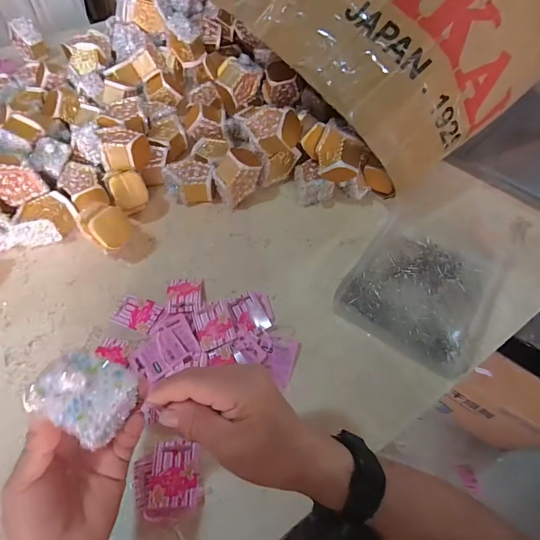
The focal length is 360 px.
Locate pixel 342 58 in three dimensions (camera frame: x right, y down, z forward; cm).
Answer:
(9.6, -28.1, 47.3)

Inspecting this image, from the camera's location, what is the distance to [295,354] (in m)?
0.459

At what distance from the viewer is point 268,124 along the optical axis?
1.804 ft

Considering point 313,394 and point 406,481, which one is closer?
point 406,481

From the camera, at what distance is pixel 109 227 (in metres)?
0.489

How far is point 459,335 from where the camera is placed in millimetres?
484

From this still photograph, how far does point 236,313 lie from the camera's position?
481mm

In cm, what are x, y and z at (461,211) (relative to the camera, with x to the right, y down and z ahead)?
(36.6, -11.2, 67.9)

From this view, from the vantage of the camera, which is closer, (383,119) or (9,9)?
(383,119)

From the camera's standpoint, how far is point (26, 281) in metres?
0.520

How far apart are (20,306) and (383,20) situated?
24.51 inches

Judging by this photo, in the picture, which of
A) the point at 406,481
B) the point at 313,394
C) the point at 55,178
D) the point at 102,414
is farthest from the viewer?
the point at 55,178

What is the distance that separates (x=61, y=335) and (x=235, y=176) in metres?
0.333

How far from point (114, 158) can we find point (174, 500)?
472 millimetres

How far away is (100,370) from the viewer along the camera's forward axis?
0.846ft

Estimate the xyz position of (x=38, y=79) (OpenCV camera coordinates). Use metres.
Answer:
(-0.486, -0.399, 0.747)

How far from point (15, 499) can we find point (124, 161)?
0.453 m

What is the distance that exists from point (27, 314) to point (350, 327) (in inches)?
17.52

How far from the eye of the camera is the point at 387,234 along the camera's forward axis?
1.851 ft

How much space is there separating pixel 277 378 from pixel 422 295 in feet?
0.809

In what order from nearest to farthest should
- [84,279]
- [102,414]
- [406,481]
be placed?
1. [102,414]
2. [406,481]
3. [84,279]

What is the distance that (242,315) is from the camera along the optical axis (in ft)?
1.569

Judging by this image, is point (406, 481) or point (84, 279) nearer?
point (406, 481)
